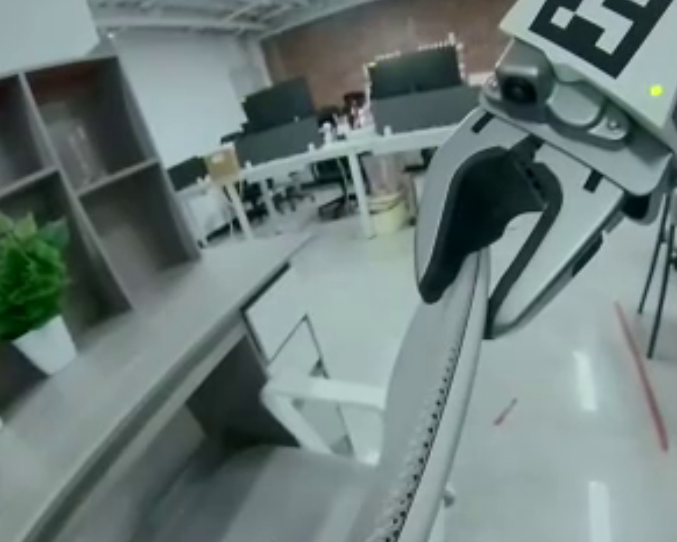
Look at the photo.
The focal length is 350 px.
> Point (103, 217) is how far from the camera?
A) 817 millimeters
B) 518 millimeters
A
> What's the difference between how far point (371, 264) is and how far point (245, 301) is from the camera?
A) 1874 millimeters
B) 1049 millimeters
A
> distance camera point (54, 468)
A) 312 millimeters
B) 180 millimeters
A
> Say which is nearer to the lens: point (226, 303) or point (326, 152).
A) point (326, 152)
B) point (226, 303)
B
> What's the camera's distance to point (326, 224)?
A) 7046 millimeters
B) 3670 millimeters
B
